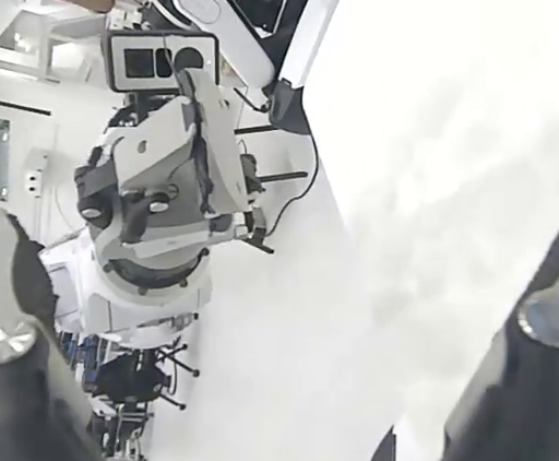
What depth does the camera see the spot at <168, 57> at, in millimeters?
278 millimeters.
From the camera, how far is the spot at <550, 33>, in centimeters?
23.7 centimeters.
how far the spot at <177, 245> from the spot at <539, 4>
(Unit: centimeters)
22.5 centimeters.
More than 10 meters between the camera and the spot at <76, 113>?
No.
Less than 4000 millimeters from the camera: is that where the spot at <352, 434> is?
Yes.
